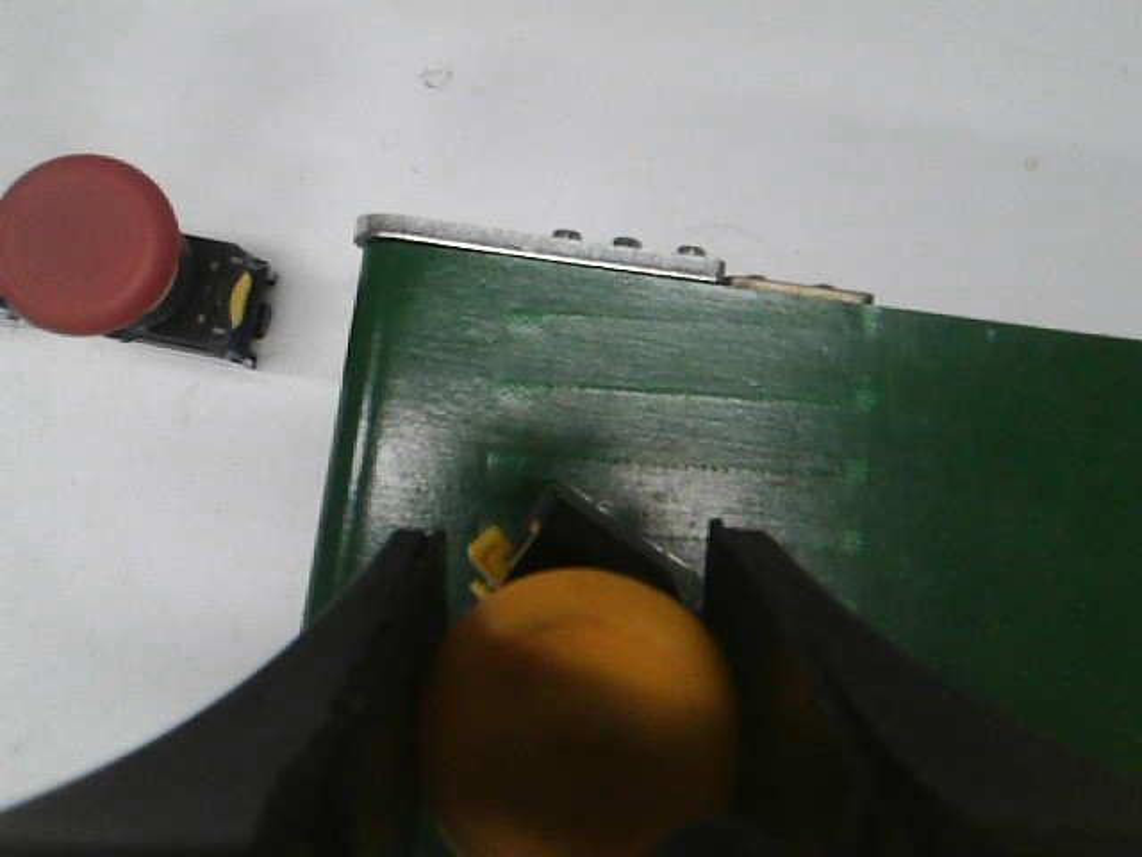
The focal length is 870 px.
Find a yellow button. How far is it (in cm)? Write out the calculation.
Location: (582, 713)
Opposite edges: (425, 712), (736, 712)
Size in the image = 736 − 425 = 311 px
Real size ≈ 3.8 cm
Distance from the camera = focal length × real size ÷ size in the image = 870 × 3.8 ÷ 311 = 10.6 cm
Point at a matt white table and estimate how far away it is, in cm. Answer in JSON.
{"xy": [716, 109], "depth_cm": 26.7}
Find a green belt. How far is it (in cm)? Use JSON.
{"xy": [716, 445], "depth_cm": 18.6}
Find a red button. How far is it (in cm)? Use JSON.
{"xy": [86, 247], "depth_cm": 18.0}
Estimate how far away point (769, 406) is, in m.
0.187
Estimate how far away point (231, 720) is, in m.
0.075
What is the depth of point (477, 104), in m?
0.265
